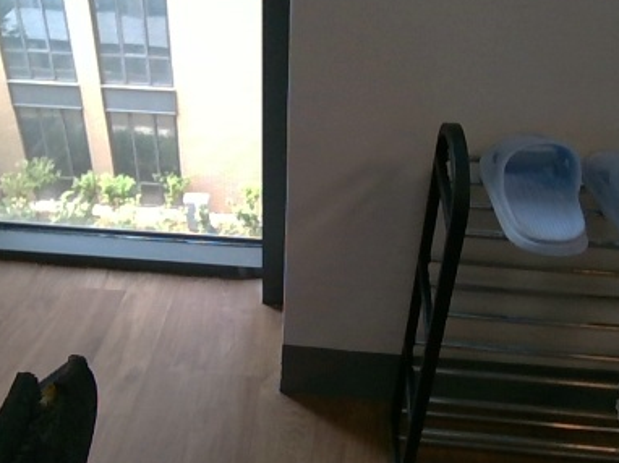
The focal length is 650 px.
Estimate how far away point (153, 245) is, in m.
1.395
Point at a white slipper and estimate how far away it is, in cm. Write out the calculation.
Position in the image: (530, 170)
Edge pixels: (489, 200), (578, 191)
Apparent span = √((578 - 489)² + (200 - 191)²) = 89 px
Actual span ≈ 9.2 cm
Distance = focal length × actual span / apparent span = 650 × 9.2 / 89 = 67.2 cm
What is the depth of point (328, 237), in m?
0.874
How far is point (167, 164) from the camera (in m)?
1.299
